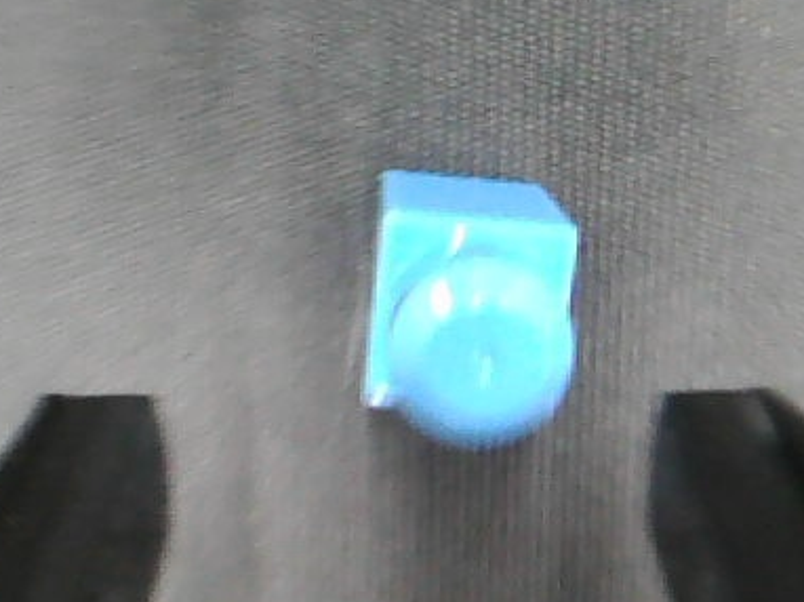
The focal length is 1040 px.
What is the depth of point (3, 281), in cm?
19.4
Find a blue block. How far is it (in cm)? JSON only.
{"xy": [474, 274], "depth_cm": 15.3}
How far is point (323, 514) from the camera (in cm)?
20.2
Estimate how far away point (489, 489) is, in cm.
20.1
